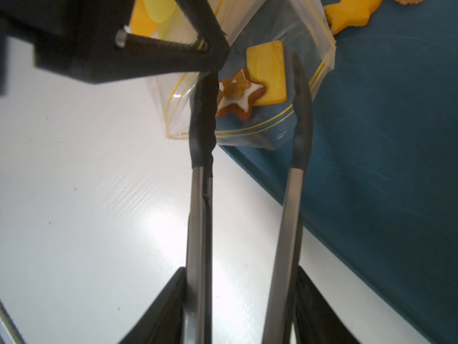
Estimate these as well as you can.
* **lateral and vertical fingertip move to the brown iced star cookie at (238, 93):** 0.00 m right and 0.07 m up
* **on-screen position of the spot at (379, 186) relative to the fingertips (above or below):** above
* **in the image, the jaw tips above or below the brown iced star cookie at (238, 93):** below
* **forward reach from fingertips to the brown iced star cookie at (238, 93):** 0.13 m
